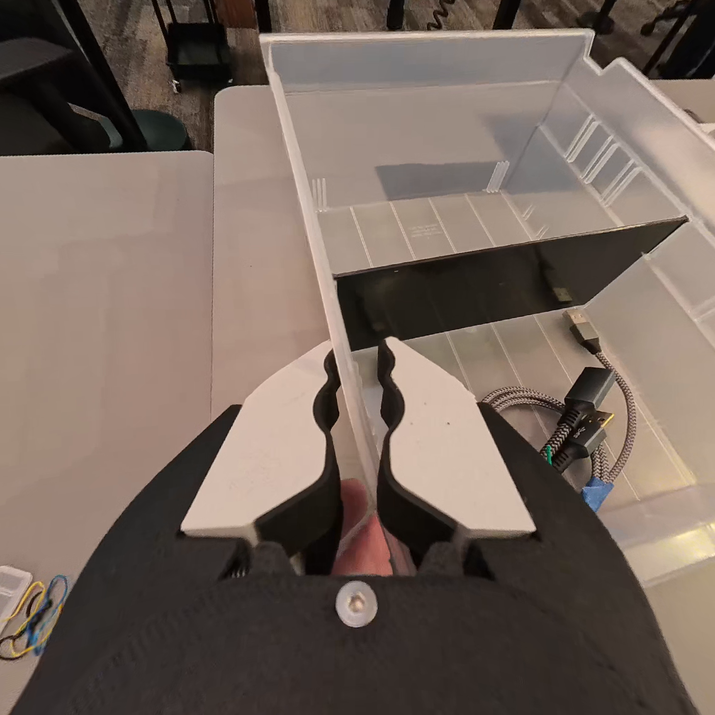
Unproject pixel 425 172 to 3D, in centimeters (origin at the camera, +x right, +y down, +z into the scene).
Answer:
(5.3, -14.4, 26.9)

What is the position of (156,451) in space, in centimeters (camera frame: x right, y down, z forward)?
(-14.4, 6.8, 23.7)

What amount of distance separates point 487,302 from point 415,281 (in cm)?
6.3

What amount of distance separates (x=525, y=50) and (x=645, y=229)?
0.136 m

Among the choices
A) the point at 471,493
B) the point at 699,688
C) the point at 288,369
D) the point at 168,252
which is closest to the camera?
the point at 471,493

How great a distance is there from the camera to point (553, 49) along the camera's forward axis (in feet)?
0.715

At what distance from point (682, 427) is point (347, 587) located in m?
0.241

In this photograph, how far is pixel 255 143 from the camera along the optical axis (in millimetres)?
314

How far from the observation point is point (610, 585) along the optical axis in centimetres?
5.3

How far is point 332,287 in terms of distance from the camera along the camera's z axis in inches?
5.03

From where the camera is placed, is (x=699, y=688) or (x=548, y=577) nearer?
(x=548, y=577)

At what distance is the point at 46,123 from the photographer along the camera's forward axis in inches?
26.85

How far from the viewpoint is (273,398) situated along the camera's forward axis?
95 mm

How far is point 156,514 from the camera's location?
0.064 meters

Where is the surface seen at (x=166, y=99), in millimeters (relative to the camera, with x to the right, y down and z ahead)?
(-875, -1176, 1596)

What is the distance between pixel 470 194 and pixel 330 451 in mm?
290

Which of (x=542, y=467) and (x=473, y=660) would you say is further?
(x=542, y=467)

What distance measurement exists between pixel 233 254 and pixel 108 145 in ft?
2.629

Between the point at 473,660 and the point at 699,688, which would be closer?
the point at 473,660

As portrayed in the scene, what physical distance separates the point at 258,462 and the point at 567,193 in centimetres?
28.6

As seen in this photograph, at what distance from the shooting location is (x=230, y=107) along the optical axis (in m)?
0.338

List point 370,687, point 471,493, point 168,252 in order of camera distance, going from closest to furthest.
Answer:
point 370,687, point 471,493, point 168,252

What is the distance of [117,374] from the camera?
0.857 feet
